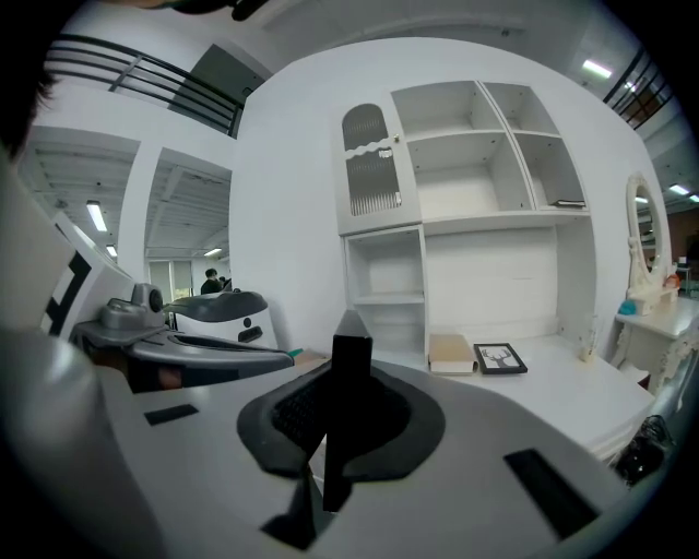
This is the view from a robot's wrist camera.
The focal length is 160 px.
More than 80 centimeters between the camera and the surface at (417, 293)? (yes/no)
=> no
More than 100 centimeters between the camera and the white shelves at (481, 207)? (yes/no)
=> no
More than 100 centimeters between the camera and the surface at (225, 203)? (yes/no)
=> yes
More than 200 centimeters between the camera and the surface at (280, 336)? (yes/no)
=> no
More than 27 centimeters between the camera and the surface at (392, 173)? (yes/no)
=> yes
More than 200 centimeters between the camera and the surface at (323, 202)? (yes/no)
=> no
